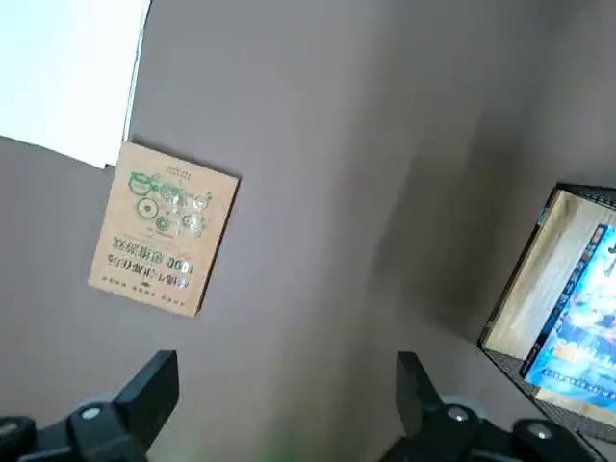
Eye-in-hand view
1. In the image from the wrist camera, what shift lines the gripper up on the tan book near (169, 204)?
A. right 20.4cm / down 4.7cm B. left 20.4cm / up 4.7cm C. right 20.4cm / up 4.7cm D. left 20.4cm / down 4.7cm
B.
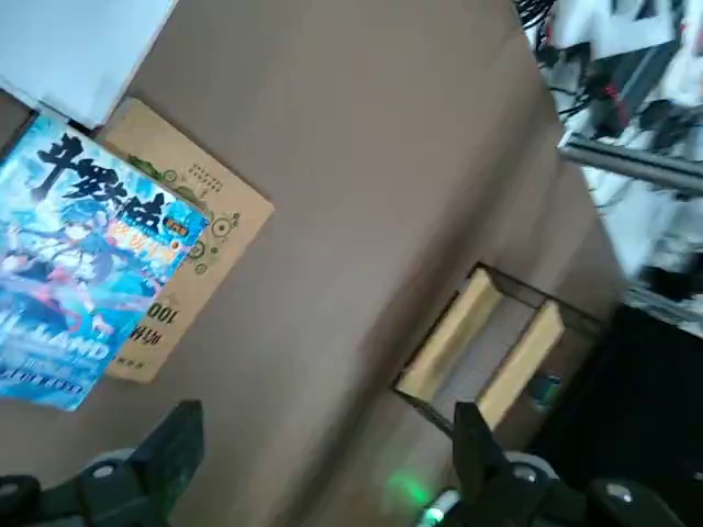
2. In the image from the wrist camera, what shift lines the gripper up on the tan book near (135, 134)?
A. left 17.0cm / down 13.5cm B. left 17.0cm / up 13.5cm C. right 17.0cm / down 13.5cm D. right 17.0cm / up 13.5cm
B.
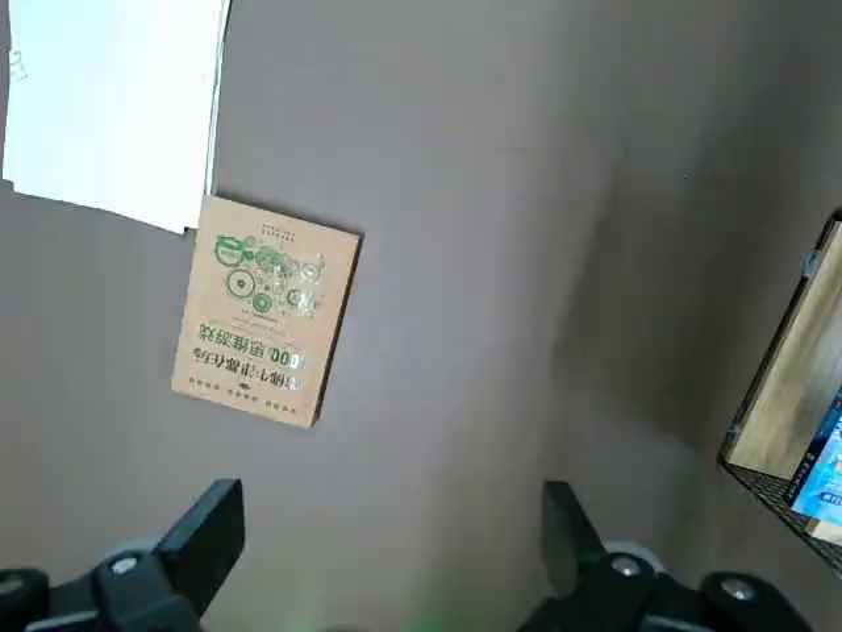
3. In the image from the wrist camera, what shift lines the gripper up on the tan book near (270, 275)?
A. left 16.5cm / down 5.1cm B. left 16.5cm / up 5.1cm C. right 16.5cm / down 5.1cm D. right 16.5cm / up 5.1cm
B.
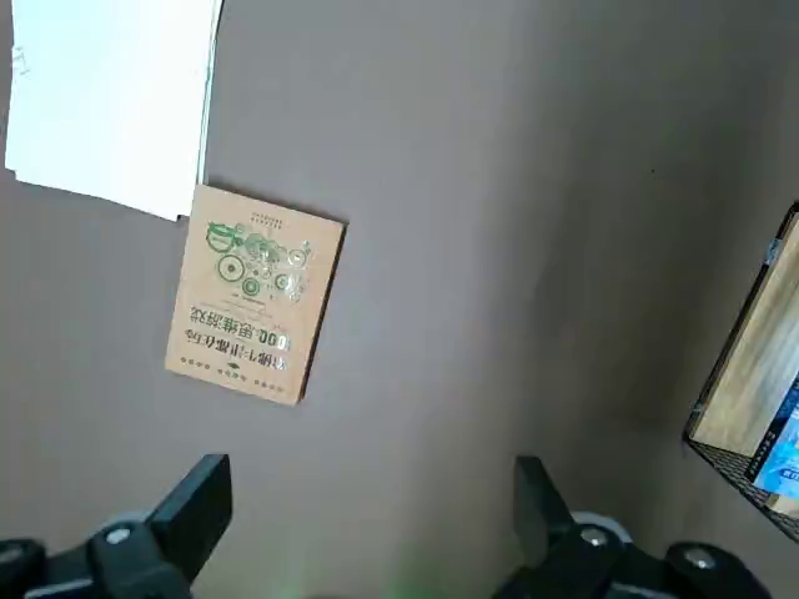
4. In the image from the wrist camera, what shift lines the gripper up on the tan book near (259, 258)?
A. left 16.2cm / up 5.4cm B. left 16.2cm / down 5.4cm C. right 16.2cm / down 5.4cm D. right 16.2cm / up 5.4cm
A.
